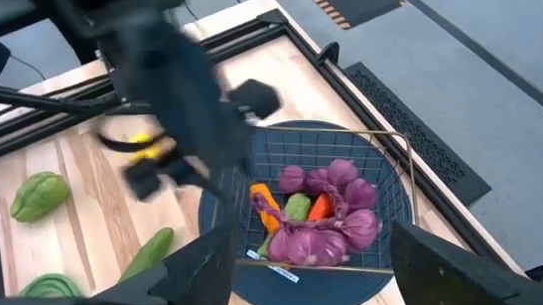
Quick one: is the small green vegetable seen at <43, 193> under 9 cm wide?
yes
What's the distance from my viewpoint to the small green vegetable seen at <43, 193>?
The camera is 58 cm from the small green vegetable seen at <43, 193>.
